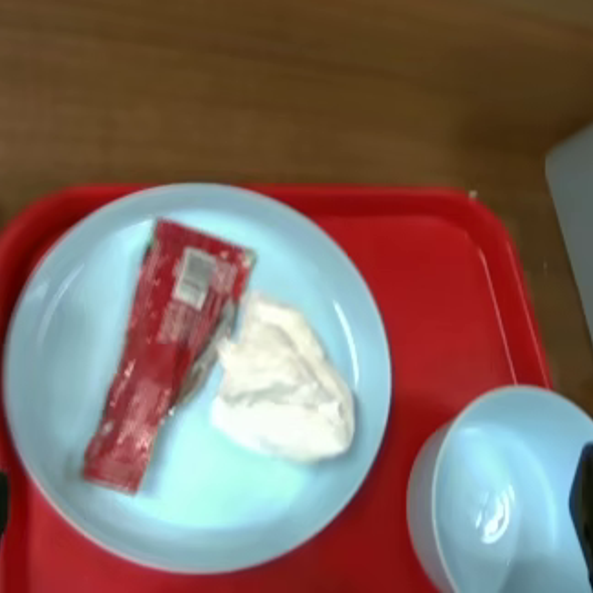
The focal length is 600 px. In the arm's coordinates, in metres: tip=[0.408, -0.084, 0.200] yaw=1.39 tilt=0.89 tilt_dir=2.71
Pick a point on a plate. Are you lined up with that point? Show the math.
Plate: pixel (229, 504)
Spot straight below the gripper: (158, 500)
Error right in the image ≈ 0.033 m
Error up in the image ≈ -0.001 m
Image right, in the arm's axes = (cos(yaw), sin(yaw)) = (cos(1.39), sin(1.39)) = (0.180, 0.984)
Image up, in the arm's axes = (-sin(yaw), cos(yaw)) = (-0.984, 0.180)
Move = error right × image right + error up × image up = 0.033 × (0.180, 0.984) + (-0.001) × (-0.984, 0.180) = (0.007, 0.032) m
New position = tip + move = (0.408, -0.084) + (0.007, 0.032) = (0.415, -0.052) m
Distance to move = √(0.007² + 0.032²) = 0.033 m
Lined up (within 0.02 m)? 0.033 ≥ 0.02, so no
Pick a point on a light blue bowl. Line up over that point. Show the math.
Light blue bowl: pixel (495, 539)
Spot straight below the gripper: (158, 500)
Error right in the image ≈ 0.178 m
Error up in the image ≈ -0.016 m
Image right, in the arm's axes = (cos(yaw), sin(yaw)) = (cos(1.39), sin(1.39)) = (0.180, 0.984)
Image up, in the arm's axes = (-sin(yaw), cos(yaw)) = (-0.984, 0.180)
Move = error right × image right + error up × image up = 0.178 × (0.180, 0.984) + (-0.016) × (-0.984, 0.180) = (0.048, 0.172) m
New position = tip + move = (0.408, -0.084) + (0.048, 0.172) = (0.456, 0.088) m
Distance to move = √(0.048² + 0.172²) = 0.179 m
Already lined up (within 0.02 m)? 0.179 ≥ 0.02, so no
